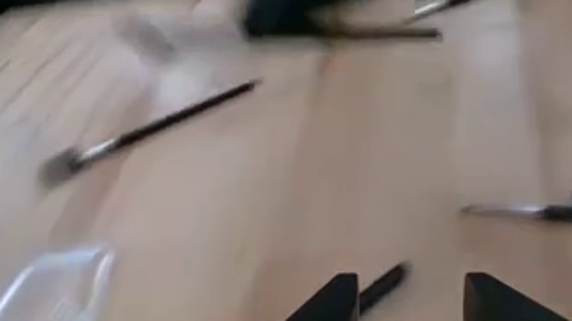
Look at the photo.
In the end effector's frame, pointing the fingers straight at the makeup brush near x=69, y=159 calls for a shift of 20.2cm to the left and 4.0cm down.
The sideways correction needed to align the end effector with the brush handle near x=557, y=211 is 7.7cm to the right.
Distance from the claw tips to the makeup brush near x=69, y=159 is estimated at 32.7cm.
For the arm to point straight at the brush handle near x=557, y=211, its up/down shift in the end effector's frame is 3.4cm down.
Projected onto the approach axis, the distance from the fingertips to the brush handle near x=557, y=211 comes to 14.1cm.
